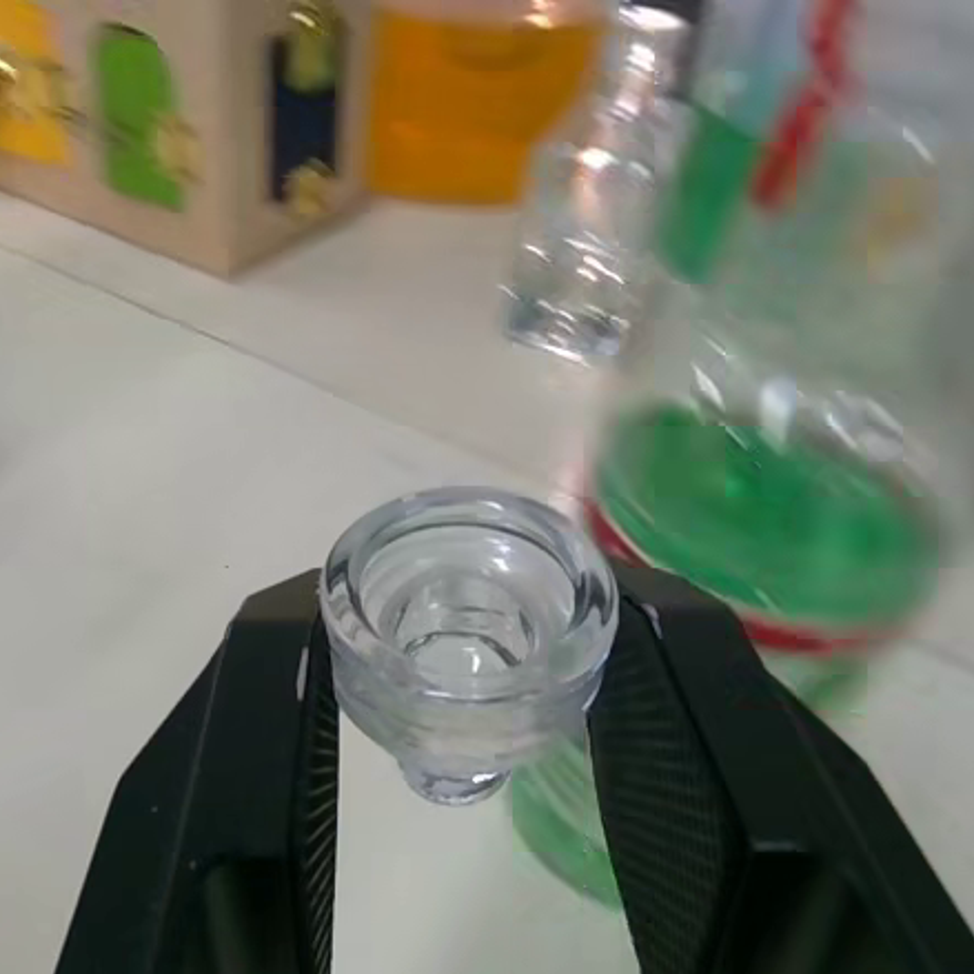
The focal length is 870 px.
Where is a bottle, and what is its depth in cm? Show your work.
Position in the image: (575, 278)
Opposite edges: (533, 165), (654, 192)
Size in pixels = sqrt((654 - 533)**2 + (192 - 165)**2) = 124 px
Real size ~ 5.0 cm
Distance from the camera = focal length * real size / size in pixels = 870 * 5.0 / 124 = 35.1 cm
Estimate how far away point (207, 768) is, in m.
0.06
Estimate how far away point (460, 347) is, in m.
0.38
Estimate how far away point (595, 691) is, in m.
0.08
